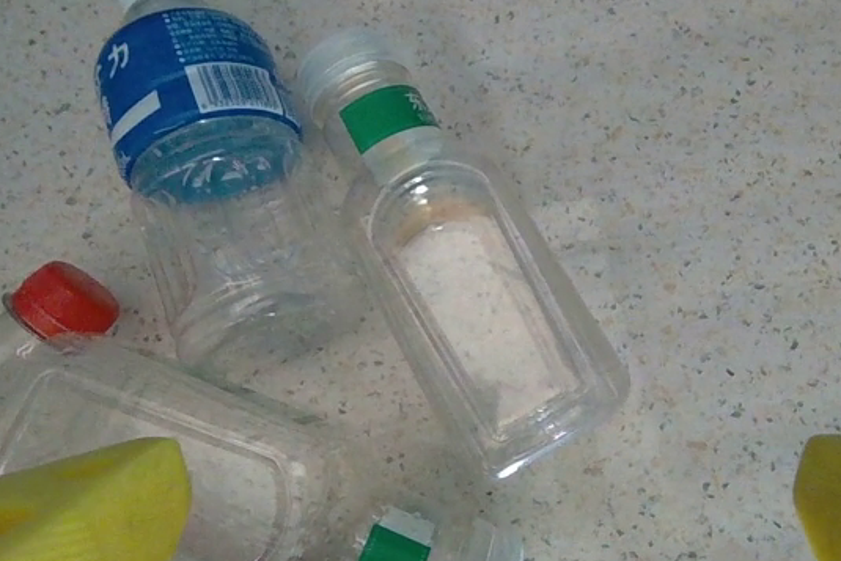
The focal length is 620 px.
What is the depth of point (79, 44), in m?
0.276
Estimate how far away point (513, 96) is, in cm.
26.9
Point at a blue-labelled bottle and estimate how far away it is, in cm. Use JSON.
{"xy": [255, 280], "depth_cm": 18.8}
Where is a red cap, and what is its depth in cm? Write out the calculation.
Location: (60, 299)
Edges: (43, 335), (88, 275)
Size in pixels = √((88 − 43)² + (335 − 275)²) = 75 px
Actual size ≈ 2.5 cm
Distance from the camera = focal length × actual size / size in pixels = 620 × 2.5 / 75 = 20.7 cm
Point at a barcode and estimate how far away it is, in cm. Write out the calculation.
Location: (220, 84)
Edges: (192, 87), (275, 89)
Size in pixels = √((275 − 192)² + (89 − 87)²) = 83 px
Actual size ≈ 2.8 cm
Distance from the camera = focal length × actual size / size in pixels = 620 × 2.8 / 83 = 20.9 cm
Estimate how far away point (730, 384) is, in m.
0.237
